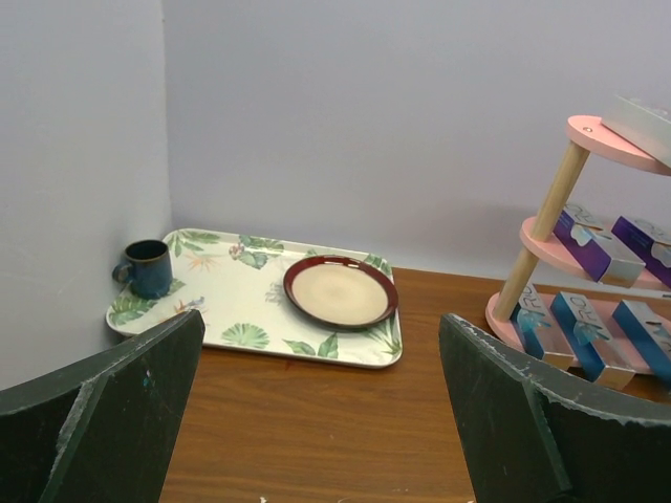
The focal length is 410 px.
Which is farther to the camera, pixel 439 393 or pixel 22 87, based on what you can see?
pixel 439 393

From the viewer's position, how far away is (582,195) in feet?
2.691

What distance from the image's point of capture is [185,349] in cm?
13.1

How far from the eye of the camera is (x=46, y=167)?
42.3 cm

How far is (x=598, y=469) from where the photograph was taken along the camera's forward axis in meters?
0.060

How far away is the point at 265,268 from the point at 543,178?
564mm

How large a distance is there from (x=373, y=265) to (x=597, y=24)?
55.3 cm

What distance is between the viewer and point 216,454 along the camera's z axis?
1.518ft

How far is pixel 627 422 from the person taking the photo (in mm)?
55

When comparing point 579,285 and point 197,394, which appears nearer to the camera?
point 197,394

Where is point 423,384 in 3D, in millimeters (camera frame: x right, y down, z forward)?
(119, 190, 600)

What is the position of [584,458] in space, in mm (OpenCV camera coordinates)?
(38, 32, 63)

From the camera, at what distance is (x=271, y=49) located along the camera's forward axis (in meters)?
0.670

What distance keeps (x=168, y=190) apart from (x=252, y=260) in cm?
21.7

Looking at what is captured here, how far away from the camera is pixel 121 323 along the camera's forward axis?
599 millimetres

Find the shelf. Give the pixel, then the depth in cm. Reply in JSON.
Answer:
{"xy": [603, 141], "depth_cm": 50.6}

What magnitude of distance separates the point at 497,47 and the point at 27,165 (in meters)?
0.675
